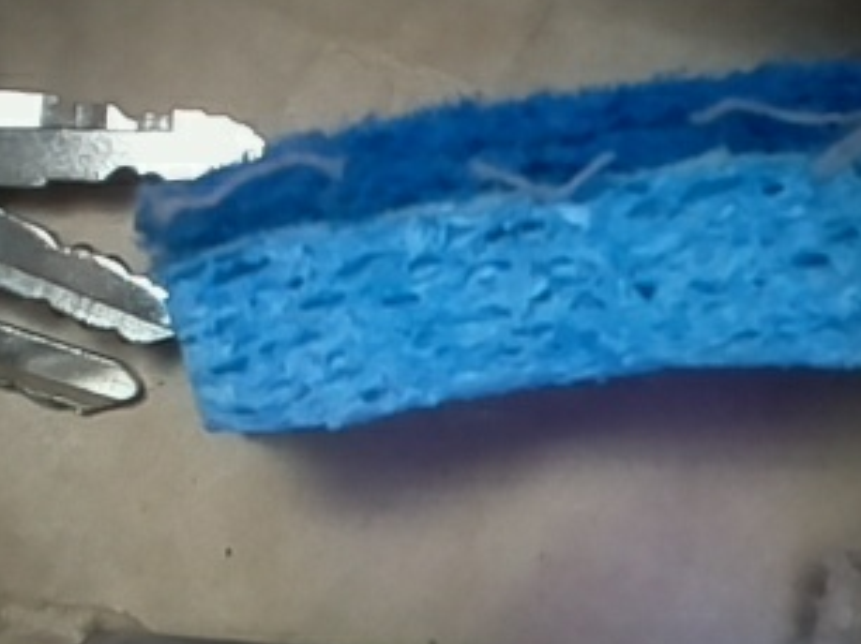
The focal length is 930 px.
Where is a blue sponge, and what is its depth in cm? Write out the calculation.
Position in the image: (806, 215)
Opposite edges: (613, 88), (643, 371)
Size in the image = √((643 − 613)² + (371 − 88)²) = 285 px
Actual size ≈ 1.9 cm
Depth = focal length × actual size / size in the image = 930 × 1.9 / 285 = 6.2 cm
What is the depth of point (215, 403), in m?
0.06
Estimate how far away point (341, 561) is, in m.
0.09
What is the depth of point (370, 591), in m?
0.09
